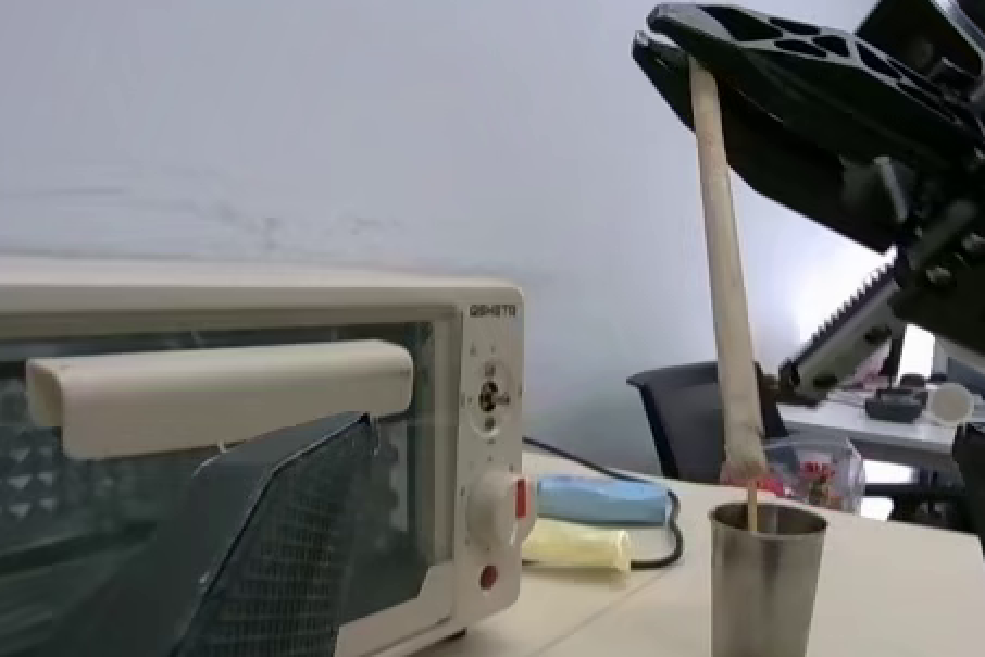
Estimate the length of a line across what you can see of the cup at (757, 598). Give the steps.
Real span: about 5.2 cm
Opposite edges: (712, 598), (814, 598)
Span in pixels = 814 - 712 = 102 px
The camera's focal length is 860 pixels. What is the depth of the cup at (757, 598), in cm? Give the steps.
Depth = focal length * real span / span in pixels = 860 * 5.2 / 102 = 43.8 cm
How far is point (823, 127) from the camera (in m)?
0.177
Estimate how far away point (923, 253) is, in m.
0.193
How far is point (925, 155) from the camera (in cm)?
17.8
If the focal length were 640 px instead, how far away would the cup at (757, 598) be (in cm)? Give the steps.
Depth = focal length * real span / span in pixels = 640 * 5.2 / 102 = 32.6 cm
